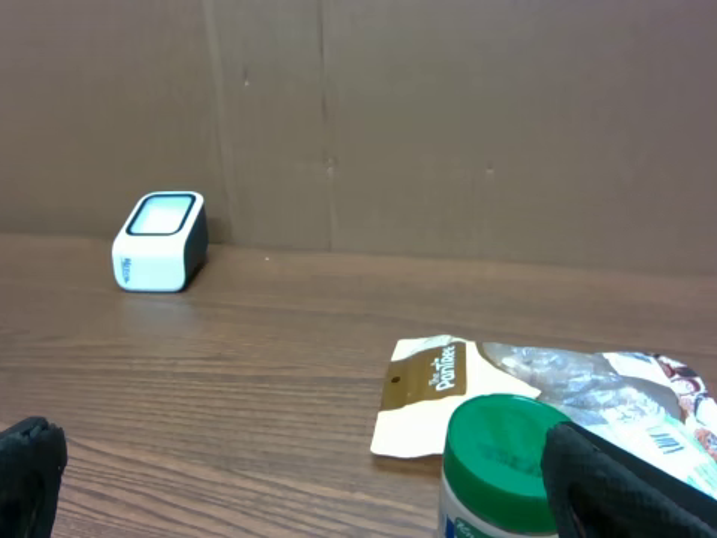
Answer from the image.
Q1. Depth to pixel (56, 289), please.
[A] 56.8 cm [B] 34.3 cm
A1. [A] 56.8 cm

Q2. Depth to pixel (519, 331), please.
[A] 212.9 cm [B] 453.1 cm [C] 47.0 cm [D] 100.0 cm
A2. [C] 47.0 cm

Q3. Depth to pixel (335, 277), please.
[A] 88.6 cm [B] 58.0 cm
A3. [B] 58.0 cm

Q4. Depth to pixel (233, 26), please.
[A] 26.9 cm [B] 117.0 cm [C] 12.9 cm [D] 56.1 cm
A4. [D] 56.1 cm

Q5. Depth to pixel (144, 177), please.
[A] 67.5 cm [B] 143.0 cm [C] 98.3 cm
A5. [A] 67.5 cm

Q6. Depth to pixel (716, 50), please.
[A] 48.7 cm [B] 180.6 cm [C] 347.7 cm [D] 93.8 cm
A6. [A] 48.7 cm

